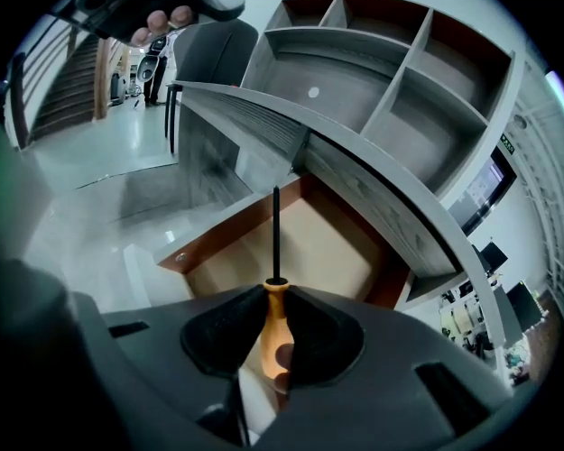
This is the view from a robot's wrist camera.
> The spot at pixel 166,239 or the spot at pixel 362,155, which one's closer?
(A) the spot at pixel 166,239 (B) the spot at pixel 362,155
(B)
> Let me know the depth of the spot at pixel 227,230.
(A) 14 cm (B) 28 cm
(A)
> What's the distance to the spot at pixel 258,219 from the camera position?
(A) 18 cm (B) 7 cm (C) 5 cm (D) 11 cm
(A)
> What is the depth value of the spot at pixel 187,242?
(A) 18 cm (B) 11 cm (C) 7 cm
(B)
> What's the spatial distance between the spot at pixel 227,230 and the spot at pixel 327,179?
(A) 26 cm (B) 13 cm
(B)
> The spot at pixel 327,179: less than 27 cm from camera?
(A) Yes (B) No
(A)
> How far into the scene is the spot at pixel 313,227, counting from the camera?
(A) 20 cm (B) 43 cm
(A)
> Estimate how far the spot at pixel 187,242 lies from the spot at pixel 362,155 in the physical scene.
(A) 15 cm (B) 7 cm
(A)
